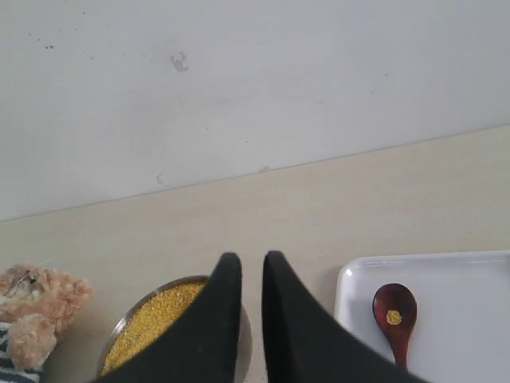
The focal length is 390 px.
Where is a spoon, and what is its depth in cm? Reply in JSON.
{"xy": [394, 305], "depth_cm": 39.6}
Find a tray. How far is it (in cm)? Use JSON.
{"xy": [459, 345], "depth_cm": 35.2}
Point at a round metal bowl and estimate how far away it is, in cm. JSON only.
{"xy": [245, 330], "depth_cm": 35.9}
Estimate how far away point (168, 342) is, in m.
0.069
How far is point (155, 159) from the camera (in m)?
0.739
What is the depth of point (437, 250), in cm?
44.8
